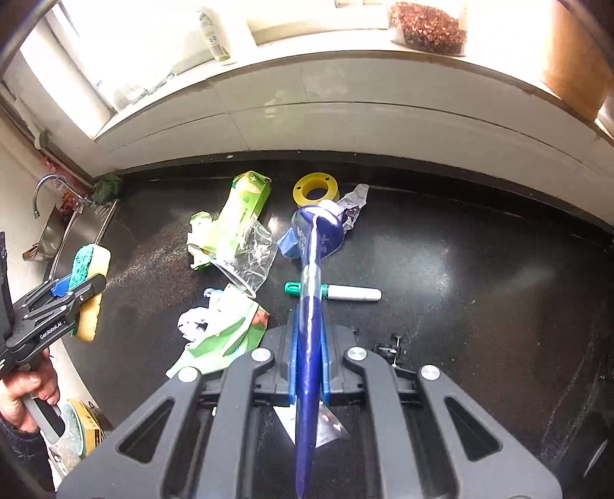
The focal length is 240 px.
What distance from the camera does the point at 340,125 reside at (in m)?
0.23

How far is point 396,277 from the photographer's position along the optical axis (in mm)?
236

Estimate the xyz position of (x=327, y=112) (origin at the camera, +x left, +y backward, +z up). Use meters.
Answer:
(-0.020, -0.222, 0.150)

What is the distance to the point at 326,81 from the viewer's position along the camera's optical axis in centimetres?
18.6

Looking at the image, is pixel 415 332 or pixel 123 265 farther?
pixel 123 265

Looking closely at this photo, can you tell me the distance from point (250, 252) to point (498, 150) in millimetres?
308

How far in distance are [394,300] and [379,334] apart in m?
0.04

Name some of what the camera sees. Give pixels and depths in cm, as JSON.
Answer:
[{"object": "toothpaste tube", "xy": [311, 292], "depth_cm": 11.1}]

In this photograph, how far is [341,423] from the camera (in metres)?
0.19

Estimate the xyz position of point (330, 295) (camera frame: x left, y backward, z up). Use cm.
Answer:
(-2.2, -23.4, -4.4)

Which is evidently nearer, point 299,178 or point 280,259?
point 280,259

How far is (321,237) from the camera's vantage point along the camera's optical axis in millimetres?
157

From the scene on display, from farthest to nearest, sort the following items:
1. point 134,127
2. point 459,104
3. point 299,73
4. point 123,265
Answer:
point 123,265 > point 134,127 > point 299,73 > point 459,104

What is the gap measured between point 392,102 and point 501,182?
6.43 inches

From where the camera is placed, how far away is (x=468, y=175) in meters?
0.22

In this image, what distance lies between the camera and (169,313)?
286mm

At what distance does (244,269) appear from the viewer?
27.5 centimetres

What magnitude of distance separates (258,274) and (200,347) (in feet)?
0.36
